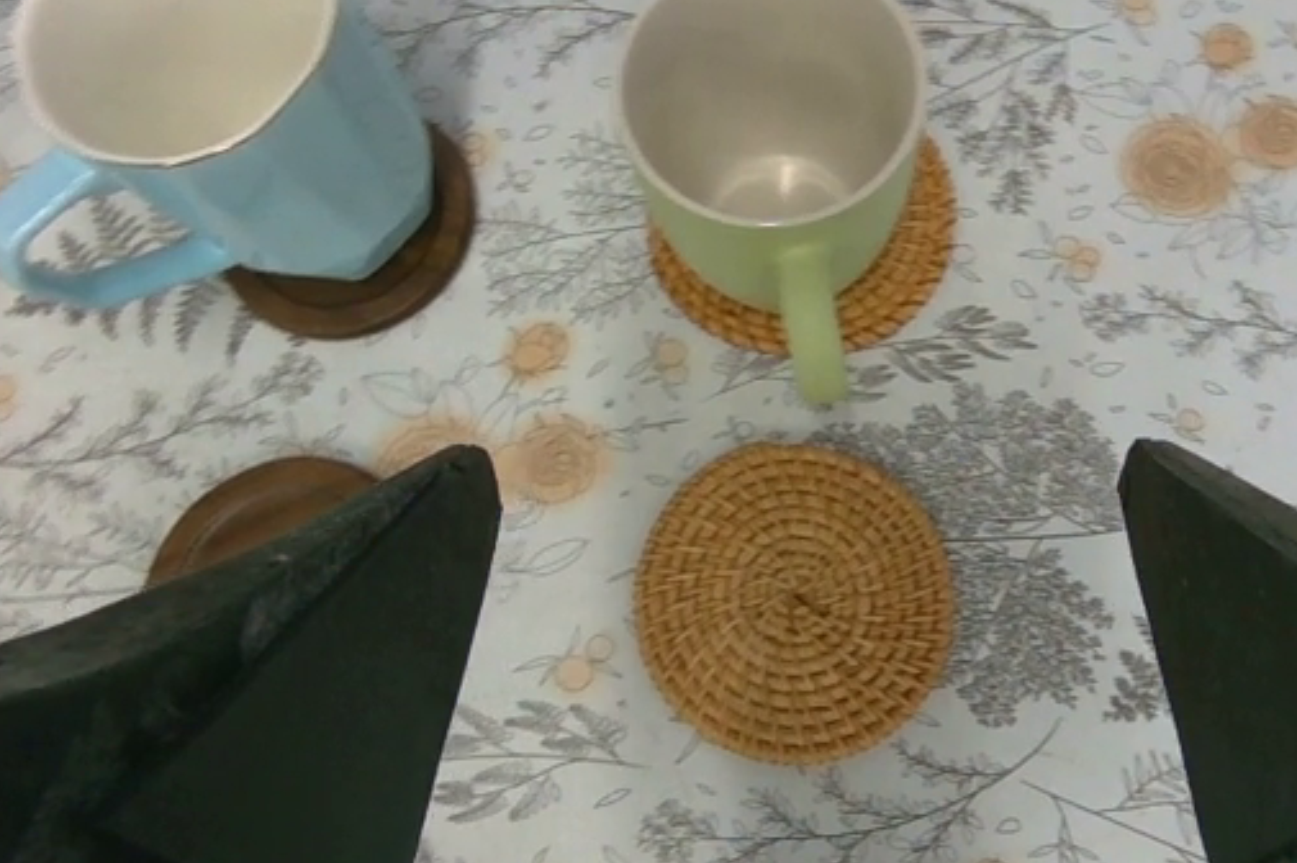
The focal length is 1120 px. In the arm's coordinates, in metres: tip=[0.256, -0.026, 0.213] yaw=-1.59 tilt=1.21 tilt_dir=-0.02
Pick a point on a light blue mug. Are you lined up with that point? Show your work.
Light blue mug: at (209, 80)
Where the gripper would land if lowered straight down: (824, 606)
Error right in the image ≈ -0.172 m
Error up in the image ≈ 0.137 m
Image right, in the arm's axes = (cos(yaw), sin(yaw)) = (cos(-1.59), sin(-1.59)) = (-0.019, -1.000)
Image up, in the arm's axes = (-sin(yaw), cos(yaw)) = (1.000, -0.019)
Move = error right × image right + error up × image up = -0.172 × (-0.019, -1.000) + 0.137 × (1.000, -0.019) = (0.140, 0.169) m
Target = tip + move = (0.256, -0.026) + (0.140, 0.169) = (0.396, 0.143) m
Distance to move = √(0.140² + 0.169²) = 0.219 m
Lined up (within 0.02 m)? 0.219 ≥ 0.02, so no
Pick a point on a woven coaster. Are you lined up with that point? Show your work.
Woven coaster: at (792, 568)
Where the gripper would land if lowered straight down: (824, 606)
Error right in the image ≈ -0.010 m
Error up in the image ≈ 0.011 m
Image right, in the arm's axes = (cos(yaw), sin(yaw)) = (cos(-1.59), sin(-1.59)) = (-0.019, -1.000)
Image up, in the arm's axes = (-sin(yaw), cos(yaw)) = (1.000, -0.019)
Move = error right × image right + error up × image up = -0.010 × (-0.019, -1.000) + 0.011 × (1.000, -0.019) = (0.011, 0.010) m
Target = tip + move = (0.256, -0.026) + (0.011, 0.010) = (0.267, -0.016) m
Distance to move = √(0.011² + 0.010²) = 0.015 m
Lined up (within 0.02 m)? 0.015 < 0.02, so yes
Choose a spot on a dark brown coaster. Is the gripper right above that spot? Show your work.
Dark brown coaster: at (278, 496)
Where the gripper would land if lowered straight down: (824, 606)
Error right in the image ≈ -0.175 m
Error up in the image ≈ 0.034 m
Image right, in the arm's axes = (cos(yaw), sin(yaw)) = (cos(-1.59), sin(-1.59)) = (-0.019, -1.000)
Image up, in the arm's axes = (-sin(yaw), cos(yaw)) = (1.000, -0.019)
Move = error right × image right + error up × image up = -0.175 × (-0.019, -1.000) + 0.034 × (1.000, -0.019) = (0.037, 0.174) m
Target = tip + move = (0.256, -0.026) + (0.037, 0.174) = (0.293, 0.148) m
Distance to move = √(0.037² + 0.174²) = 0.178 m
Lined up (within 0.02 m)? 0.178 ≥ 0.02, so no
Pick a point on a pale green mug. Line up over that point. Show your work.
Pale green mug: at (769, 55)
Where the gripper would land if lowered straight down: (824, 606)
Error right in the image ≈ -0.015 m
Error up in the image ≈ 0.151 m
Image right, in the arm's axes = (cos(yaw), sin(yaw)) = (cos(-1.59), sin(-1.59)) = (-0.019, -1.000)
Image up, in the arm's axes = (-sin(yaw), cos(yaw)) = (1.000, -0.019)
Move = error right × image right + error up × image up = -0.015 × (-0.019, -1.000) + 0.151 × (1.000, -0.019) = (0.151, 0.012) m
Target = tip + move = (0.256, -0.026) + (0.151, 0.012) = (0.407, -0.014) m
Distance to move = √(0.151² + 0.012²) = 0.151 m
Lined up before the move (within 0.02 m)? 0.151 ≥ 0.02, so no
